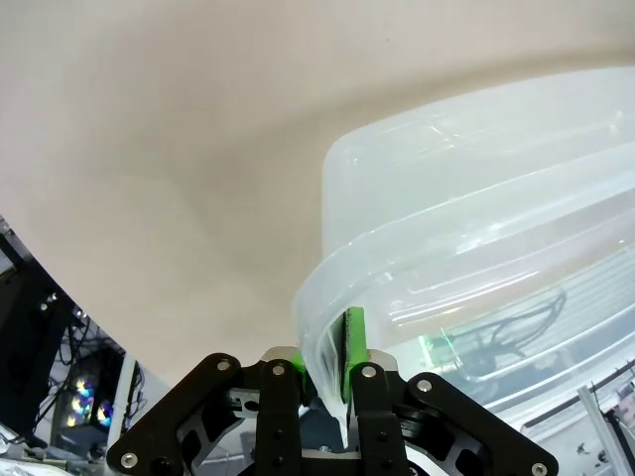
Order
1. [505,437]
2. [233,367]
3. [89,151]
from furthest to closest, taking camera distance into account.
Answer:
[89,151], [233,367], [505,437]

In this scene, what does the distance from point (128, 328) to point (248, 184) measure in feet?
0.52

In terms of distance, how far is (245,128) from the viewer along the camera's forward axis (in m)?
0.17

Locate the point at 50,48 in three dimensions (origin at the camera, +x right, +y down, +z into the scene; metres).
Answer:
(-0.133, -0.097, 0.124)

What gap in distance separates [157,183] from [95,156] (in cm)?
3.9

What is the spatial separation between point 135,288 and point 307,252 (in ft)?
0.40

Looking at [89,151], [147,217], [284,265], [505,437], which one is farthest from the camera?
[284,265]

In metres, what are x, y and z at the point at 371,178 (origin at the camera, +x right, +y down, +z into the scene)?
(0.030, -0.035, 0.193)

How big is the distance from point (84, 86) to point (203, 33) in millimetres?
67

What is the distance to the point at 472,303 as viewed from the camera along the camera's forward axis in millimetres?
264

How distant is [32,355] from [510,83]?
138.7cm

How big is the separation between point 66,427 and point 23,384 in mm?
819

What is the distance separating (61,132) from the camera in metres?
0.15

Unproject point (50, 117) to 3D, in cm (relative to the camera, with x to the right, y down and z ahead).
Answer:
(-14.3, -6.7, 14.6)

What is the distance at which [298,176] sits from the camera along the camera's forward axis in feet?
0.62

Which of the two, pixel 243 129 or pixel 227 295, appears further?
pixel 227 295

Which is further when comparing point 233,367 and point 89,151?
point 89,151

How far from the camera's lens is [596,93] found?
167mm

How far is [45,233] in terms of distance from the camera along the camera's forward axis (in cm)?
18.8

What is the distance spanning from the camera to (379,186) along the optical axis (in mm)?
196

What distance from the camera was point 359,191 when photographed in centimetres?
19.7

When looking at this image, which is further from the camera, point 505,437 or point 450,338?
point 450,338

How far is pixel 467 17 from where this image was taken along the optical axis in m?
0.14
